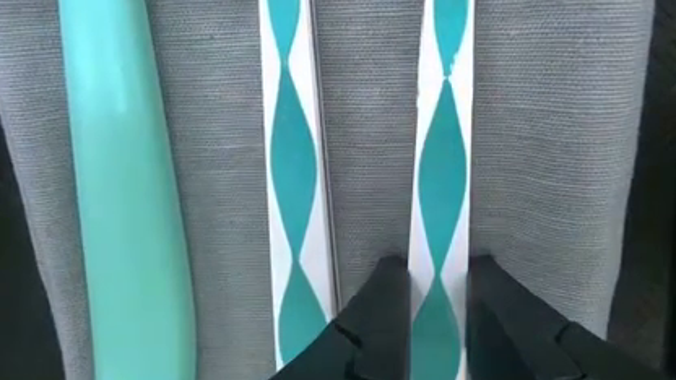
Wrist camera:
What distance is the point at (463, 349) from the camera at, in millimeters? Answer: Roughly 94 millimeters from the viewpoint.
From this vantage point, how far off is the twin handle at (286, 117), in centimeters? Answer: It's about 8.8 centimeters away.
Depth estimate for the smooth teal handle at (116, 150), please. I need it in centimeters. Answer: Looks like 9.2 centimeters.
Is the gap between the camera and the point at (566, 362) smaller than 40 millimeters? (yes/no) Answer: No
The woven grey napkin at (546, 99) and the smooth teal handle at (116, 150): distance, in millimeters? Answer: Roughly 70 millimeters in a straight line.
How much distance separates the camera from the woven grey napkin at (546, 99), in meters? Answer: Somewhere near 0.080 meters.
